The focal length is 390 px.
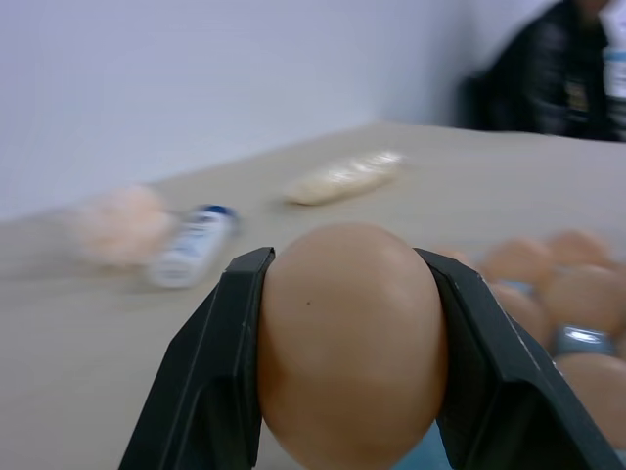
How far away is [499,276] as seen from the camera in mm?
242

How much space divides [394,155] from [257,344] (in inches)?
19.71

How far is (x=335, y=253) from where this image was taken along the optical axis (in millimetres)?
73

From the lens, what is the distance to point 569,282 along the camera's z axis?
0.224m

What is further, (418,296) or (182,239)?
(182,239)

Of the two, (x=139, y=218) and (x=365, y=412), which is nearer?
(x=365, y=412)

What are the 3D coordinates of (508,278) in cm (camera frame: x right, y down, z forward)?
(12.3, 2.6, 24.1)

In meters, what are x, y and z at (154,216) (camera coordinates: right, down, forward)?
(-0.165, -0.020, 0.399)

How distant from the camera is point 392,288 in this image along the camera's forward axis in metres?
0.069

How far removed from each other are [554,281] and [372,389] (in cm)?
21.7

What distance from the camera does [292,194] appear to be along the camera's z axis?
1.625ft

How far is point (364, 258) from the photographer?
2.85 inches

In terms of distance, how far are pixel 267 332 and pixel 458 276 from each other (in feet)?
0.128

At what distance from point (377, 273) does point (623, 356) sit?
184 mm

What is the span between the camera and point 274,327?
0.070 m

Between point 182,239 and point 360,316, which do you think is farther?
point 182,239

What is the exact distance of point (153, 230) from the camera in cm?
39.4

